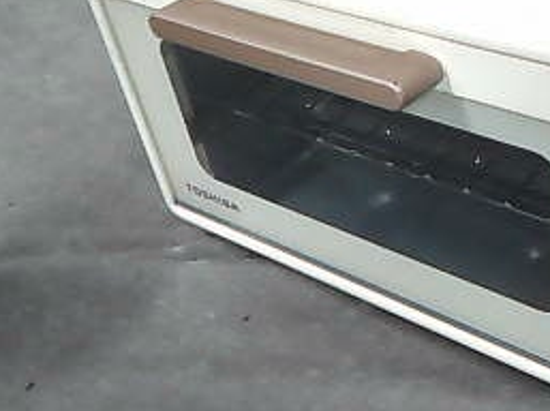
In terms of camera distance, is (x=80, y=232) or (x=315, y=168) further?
(x=80, y=232)

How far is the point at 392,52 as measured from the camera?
1.248 ft

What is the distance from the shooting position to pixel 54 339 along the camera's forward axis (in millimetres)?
562

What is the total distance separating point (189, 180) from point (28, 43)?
326 mm

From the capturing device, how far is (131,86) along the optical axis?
0.554 m

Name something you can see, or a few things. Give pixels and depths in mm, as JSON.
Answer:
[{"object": "oven", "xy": [548, 88], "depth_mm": 339}]

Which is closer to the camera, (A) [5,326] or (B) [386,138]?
(B) [386,138]

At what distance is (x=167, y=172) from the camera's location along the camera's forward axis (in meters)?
0.588

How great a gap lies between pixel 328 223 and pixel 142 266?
14.3 cm

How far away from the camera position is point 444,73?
37.2cm

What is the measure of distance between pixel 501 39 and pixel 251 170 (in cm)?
23.1

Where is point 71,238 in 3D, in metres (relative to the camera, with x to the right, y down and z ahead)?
(-0.129, 0.022, 0.629)

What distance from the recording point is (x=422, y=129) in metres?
0.424

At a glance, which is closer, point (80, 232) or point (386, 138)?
point (386, 138)

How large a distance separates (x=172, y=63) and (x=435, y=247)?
0.172 m

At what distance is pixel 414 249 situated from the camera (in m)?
0.470

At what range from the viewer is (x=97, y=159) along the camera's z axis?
0.691m

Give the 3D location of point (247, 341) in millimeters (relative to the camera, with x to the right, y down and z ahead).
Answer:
(-15, 75, 531)
